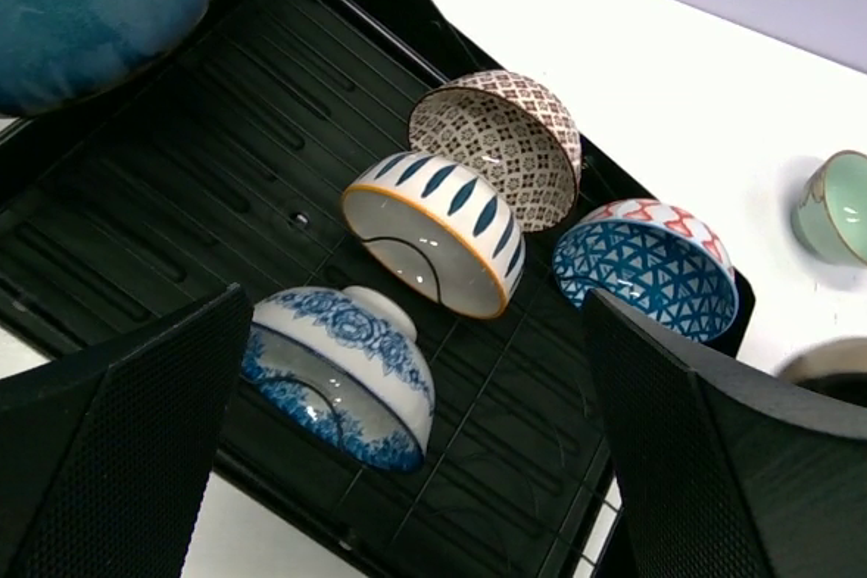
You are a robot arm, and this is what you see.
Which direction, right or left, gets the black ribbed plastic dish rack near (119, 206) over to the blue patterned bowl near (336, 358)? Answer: right
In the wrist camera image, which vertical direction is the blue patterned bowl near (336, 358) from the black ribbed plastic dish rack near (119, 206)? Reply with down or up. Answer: down
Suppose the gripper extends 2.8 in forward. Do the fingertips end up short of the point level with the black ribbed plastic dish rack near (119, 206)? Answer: yes
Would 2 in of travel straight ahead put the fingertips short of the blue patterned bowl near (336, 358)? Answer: no
